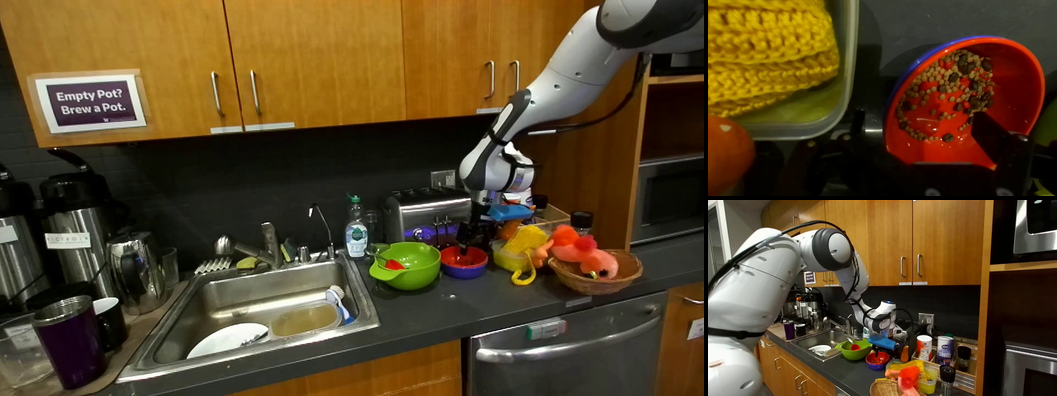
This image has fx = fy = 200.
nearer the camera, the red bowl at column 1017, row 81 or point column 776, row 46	Point column 776, row 46.
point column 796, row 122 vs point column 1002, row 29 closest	Point column 796, row 122.
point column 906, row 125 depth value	0.205 m.
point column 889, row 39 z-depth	0.175 m.
